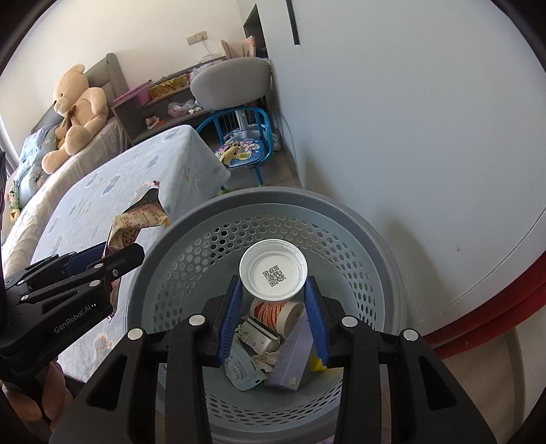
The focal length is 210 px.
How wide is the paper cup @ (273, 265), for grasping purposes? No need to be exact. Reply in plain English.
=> A grasp on the paper cup @ (273, 265) requires a jaw opening of about 0.04 meters.
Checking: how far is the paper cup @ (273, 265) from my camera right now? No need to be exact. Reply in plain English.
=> From where the picture was taken, the paper cup @ (273, 265) is about 0.13 meters away.
